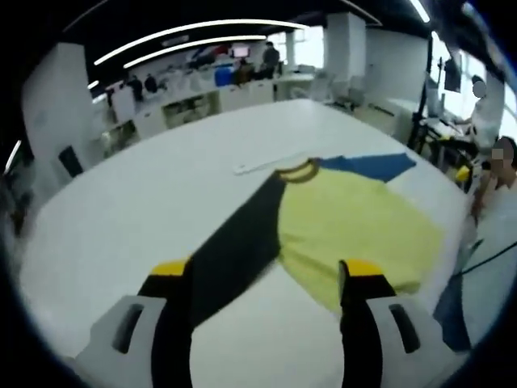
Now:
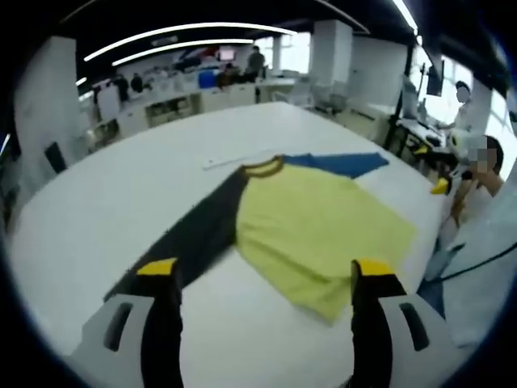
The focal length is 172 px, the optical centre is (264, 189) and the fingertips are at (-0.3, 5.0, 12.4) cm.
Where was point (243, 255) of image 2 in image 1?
[286, 269]
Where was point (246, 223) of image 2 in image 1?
[287, 233]
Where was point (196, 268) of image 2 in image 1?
[240, 283]
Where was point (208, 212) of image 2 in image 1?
[248, 222]
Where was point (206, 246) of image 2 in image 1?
[248, 259]
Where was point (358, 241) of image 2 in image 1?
[394, 249]
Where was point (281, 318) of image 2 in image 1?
[324, 330]
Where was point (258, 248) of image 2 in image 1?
[300, 260]
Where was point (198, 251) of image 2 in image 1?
[239, 265]
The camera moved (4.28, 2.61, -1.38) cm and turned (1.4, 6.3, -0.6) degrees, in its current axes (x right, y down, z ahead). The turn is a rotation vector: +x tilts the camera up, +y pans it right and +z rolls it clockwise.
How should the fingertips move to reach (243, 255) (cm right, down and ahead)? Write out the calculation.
Same point in image 1: (286, 269)
Lens distortion: too large to triangulate
Depth ≈ 28.0 cm
Right of the camera ≈ -3.7 cm
Down from the camera ≈ 11.5 cm
From the fingertips = (right, down, depth) - fingertips = (-3.7, 11.5, 28.0) - (-0.3, 5.0, 12.4) = (-3.4, 6.5, 15.6) cm
If I closed now, would that point be between the fingertips? no
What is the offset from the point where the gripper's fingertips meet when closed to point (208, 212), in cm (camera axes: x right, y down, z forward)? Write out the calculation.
Same point in image 1: (248, 222)
Lens distortion: too large to triangulate
Depth ≈ 34.6 cm
Right of the camera ≈ -11.8 cm
Down from the camera ≈ 5.0 cm
From the fingertips = (right, down, depth) - fingertips = (-11.8, 5.0, 34.6) - (-0.3, 5.0, 12.4) = (-11.5, 0.0, 22.2) cm
If I closed now, would that point be between the fingertips? no
